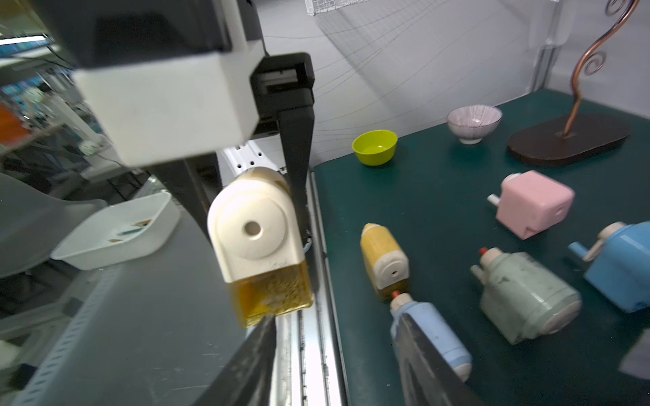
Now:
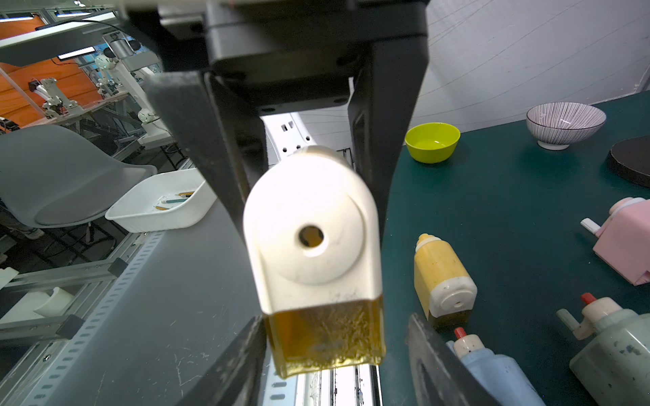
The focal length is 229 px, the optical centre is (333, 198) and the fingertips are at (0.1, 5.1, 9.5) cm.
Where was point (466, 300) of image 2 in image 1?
[400, 270]
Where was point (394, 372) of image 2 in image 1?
[354, 343]
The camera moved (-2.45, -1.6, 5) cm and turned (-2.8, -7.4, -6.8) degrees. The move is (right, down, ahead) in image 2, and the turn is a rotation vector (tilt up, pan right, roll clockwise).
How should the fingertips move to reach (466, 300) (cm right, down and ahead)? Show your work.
In image 1: (400, 270)
Lens distortion: small
Without the rotation = (400, 270) rotated by (2.8, 7.4, 6.8) degrees = (423, 270)
Disparity in x = 423 - 466 = -43 px
Pixels from centre = 423 - 333 = 90 px
Depth = (focal length * move right - pixels from centre * move ahead) / disparity = (229 * (-2.45) - 90 * 5) / (-43) = (-561.05 - 450) / (-43) = -1011.05 / (-43) = 23.5 cm
Right of the camera: about 13.6 cm
Down from the camera: about 9.9 cm
From the fingertips = (right, down, depth) - fingertips = (13.6, 9.9, 23.5) - (0.1, 5.1, 9.5) = (13.5, 4.8, 14.0) cm
Would closing now pinch that exact spot? no
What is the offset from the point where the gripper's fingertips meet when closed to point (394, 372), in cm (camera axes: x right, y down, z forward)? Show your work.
In image 1: (354, 343)
Lens distortion: small
Without the rotation = (354, 343) rotated by (2.8, 7.4, 6.8) degrees = (367, 333)
Disparity in y = 333 - 372 = -39 px
Pixels from centre = 333 - 198 = 135 px
Depth = (focal length * move down - pixels from centre * move ahead) / disparity = (229 * (-1.6) - 135 * 5) / (-39) = (-366.4 - 675) / (-39) = -1041.4 / (-39) = 26.7 cm
Right of the camera: about 7.1 cm
Down from the camera: about 19.0 cm
From the fingertips = (right, down, depth) - fingertips = (7.1, 19.0, 26.7) - (0.1, 5.1, 9.5) = (7.0, 13.9, 17.2) cm
Would closing now pinch that exact spot? no
